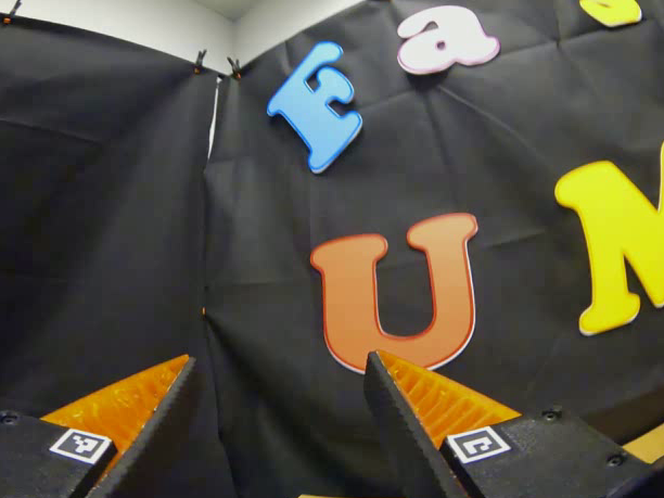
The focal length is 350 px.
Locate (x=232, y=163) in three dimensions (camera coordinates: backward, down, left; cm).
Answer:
(-79.1, -23.6, 24.1)

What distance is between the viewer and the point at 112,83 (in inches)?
25.01

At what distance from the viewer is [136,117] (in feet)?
2.254

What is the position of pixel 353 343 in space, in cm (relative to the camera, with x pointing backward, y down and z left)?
(-56.2, 18.1, -3.8)

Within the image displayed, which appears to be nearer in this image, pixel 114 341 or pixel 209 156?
pixel 114 341

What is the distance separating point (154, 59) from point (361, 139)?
0.667 m

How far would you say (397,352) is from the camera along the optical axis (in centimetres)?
52.7

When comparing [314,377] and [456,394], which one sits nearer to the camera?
[456,394]

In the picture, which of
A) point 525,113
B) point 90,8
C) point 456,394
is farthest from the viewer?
point 90,8

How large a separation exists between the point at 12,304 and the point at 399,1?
113.6 centimetres

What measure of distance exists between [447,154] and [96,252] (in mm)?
708

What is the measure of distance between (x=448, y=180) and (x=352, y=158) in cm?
20.4

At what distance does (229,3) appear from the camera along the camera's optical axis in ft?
3.497

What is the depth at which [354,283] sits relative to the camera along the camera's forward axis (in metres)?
0.594

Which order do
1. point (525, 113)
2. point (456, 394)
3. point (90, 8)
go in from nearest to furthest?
point (456, 394)
point (525, 113)
point (90, 8)

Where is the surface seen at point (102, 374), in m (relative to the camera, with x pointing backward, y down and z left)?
(-0.524, 0.299, 0.432)

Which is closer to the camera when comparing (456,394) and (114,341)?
(456,394)

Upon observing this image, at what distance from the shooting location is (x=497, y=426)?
77 millimetres

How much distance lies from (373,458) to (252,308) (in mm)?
401

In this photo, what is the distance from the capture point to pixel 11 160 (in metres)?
0.443

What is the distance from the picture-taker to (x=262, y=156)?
76.9cm

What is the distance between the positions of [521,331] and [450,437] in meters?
0.457

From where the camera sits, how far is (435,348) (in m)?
0.502
